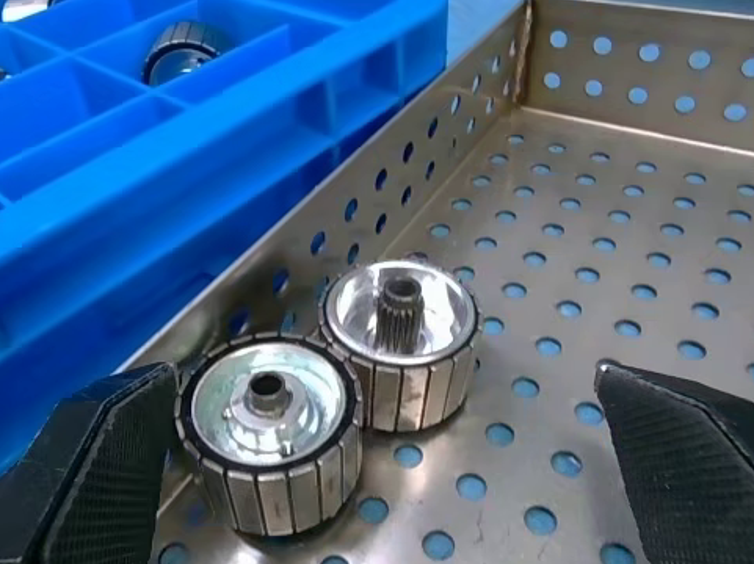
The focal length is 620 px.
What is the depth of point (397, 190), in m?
0.170
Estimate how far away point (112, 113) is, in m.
0.171
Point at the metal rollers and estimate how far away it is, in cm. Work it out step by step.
Position in the image: (331, 361)
Edge pixels: (252, 339), (296, 535)
Apparent size = √((296 − 252)² + (535 − 339)²) = 201 px
Physical size ≈ 3.8 cm
Depth = focal length × physical size / apparent size = 620 × 3.8 / 201 = 11.7 cm
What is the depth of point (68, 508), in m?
0.064
